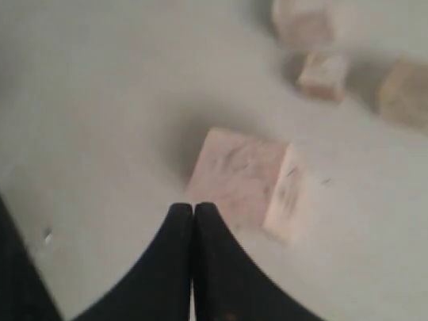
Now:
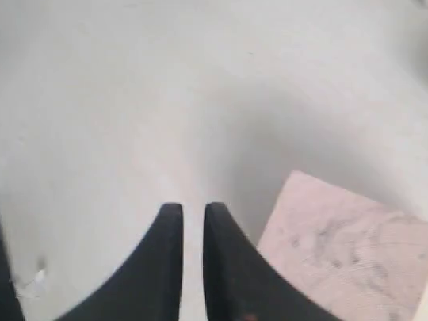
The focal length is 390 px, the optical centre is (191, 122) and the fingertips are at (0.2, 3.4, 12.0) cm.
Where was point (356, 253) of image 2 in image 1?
[245, 162]
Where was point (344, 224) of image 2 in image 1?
[238, 150]
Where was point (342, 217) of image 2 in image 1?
[237, 146]
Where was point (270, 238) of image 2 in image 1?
[201, 164]
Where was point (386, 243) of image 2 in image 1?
[259, 155]
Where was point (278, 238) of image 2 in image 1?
[205, 163]
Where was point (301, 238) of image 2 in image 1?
[217, 160]
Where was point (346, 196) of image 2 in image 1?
[238, 136]
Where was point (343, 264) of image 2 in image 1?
[239, 169]
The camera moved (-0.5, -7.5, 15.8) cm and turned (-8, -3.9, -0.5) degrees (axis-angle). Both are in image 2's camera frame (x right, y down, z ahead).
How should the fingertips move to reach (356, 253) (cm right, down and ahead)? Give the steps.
In image 1: (245, 162)
Lens distortion: small
Without the rotation = (245, 162) rotated by (8, 3.9, 0.5) degrees = (272, 108)
Shift in y = 108 - 253 = -145 px
Pixels from centre = 108 - 122 = -14 px
Depth = (focal length · move down - pixels from centre · move ahead) / shift = (390 · (-7.5) - (-14) · 15.8) / (-145) = (-2925 - (-221.2)) / (-145) = -2703.8 / (-145) = 18.6 cm
Right of the camera = (x - centre x) · depth / focal length = (356 - 191) · 18.6 / 390 = 7.9 cm
Down from the camera = (y - centre y) · depth / focal length = (253 - 122) · 18.6 / 390 = 6.2 cm
Offset = (right, down, depth) - fingertips = (7.9, 6.2, 18.6) - (0.2, 3.4, 12.0) = (7.7, 2.8, 6.6) cm
Between the fingers? no
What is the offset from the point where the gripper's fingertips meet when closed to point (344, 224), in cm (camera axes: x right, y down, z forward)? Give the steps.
In image 1: (238, 150)
Lens distortion: small
Without the rotation = (238, 150) rotated by (8, 3.9, 0.5) degrees = (265, 96)
Shift in y = 96 - 224 = -128 px
Pixels from centre = 96 - 122 = -26 px
Depth = (focal length · move down - pixels from centre · move ahead) / shift = (390 · (-7.5) - (-26) · 15.8) / (-128) = (-2925 - (-410.8)) / (-128) = -2514.2 / (-128) = 19.6 cm
Right of the camera = (x - centre x) · depth / focal length = (344 - 191) · 19.6 / 390 = 7.7 cm
Down from the camera = (y - centre y) · depth / focal length = (224 - 122) · 19.6 / 390 = 5.1 cm
Offset = (right, down, depth) - fingertips = (7.7, 5.1, 19.6) - (0.2, 3.4, 12.0) = (7.5, 1.7, 7.6) cm
Between the fingers? no
